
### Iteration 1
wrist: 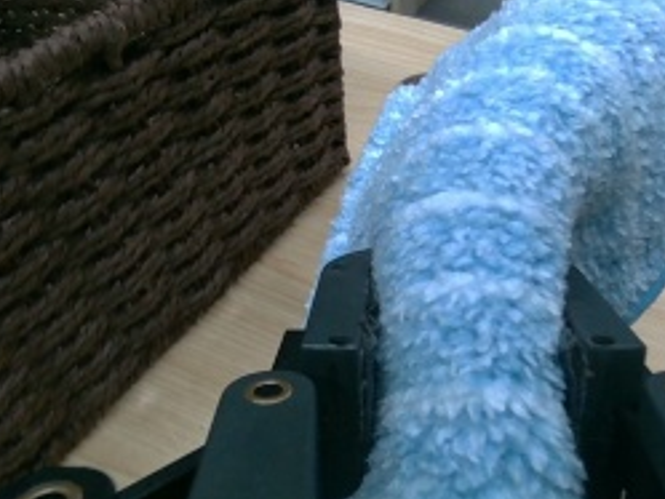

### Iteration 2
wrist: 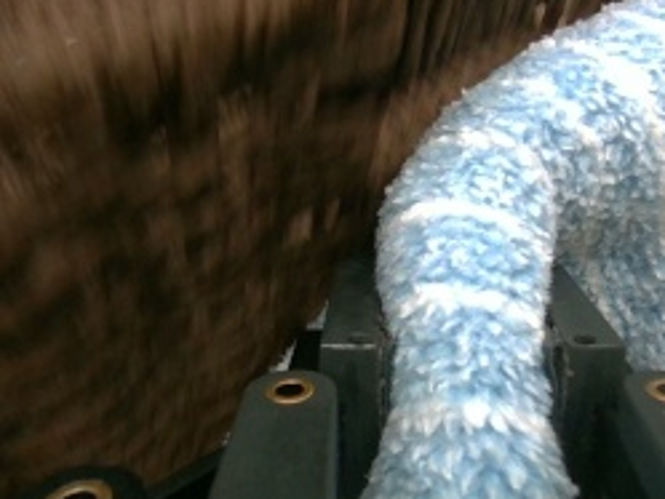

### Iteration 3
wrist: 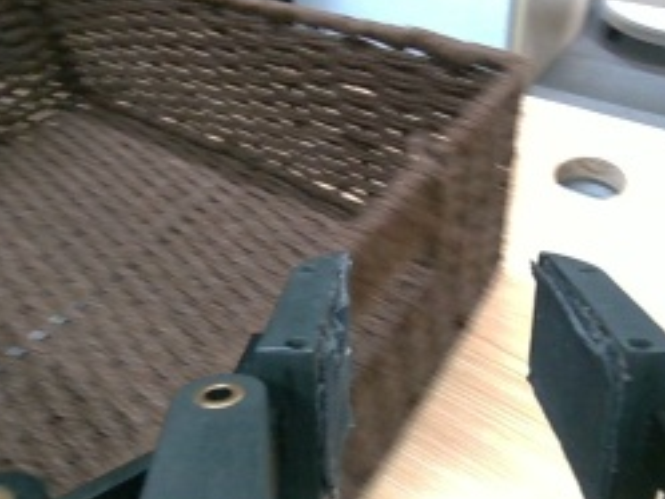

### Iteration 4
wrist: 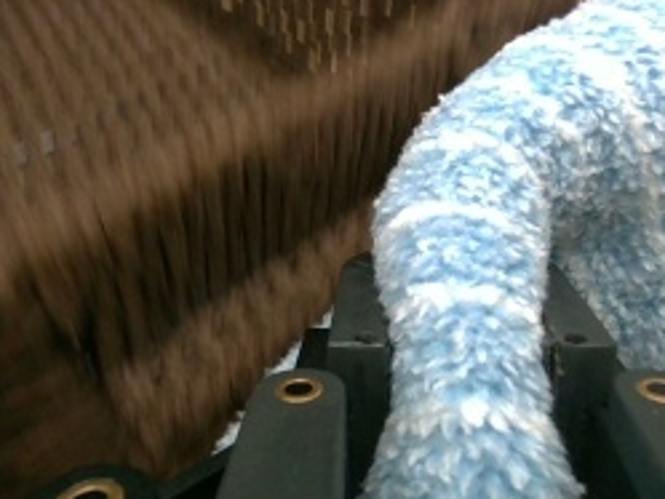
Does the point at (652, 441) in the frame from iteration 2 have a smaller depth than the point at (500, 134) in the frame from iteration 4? yes
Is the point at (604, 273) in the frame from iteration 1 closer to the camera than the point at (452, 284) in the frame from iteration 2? no
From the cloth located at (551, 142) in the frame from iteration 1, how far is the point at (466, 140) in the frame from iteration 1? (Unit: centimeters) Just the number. 1.3
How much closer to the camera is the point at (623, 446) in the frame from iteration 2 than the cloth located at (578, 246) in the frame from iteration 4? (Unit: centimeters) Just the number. 3.7
